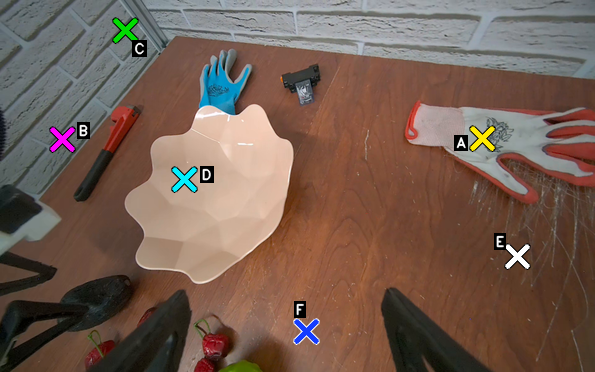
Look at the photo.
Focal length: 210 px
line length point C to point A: 0.85 m
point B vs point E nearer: point E
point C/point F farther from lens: point C
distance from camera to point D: 0.36 m
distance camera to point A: 0.28 m
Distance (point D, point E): 0.46 m
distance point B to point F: 0.72 m
